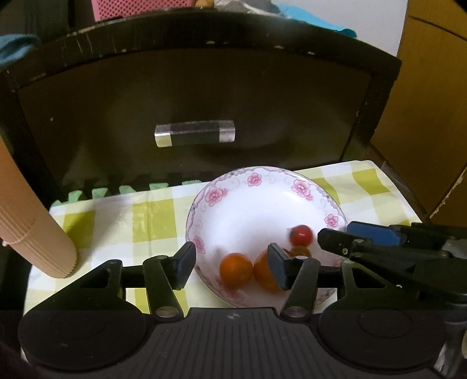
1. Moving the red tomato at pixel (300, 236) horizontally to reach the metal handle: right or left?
left
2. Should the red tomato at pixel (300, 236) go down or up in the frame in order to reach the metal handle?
up
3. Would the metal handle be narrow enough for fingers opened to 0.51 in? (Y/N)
N.
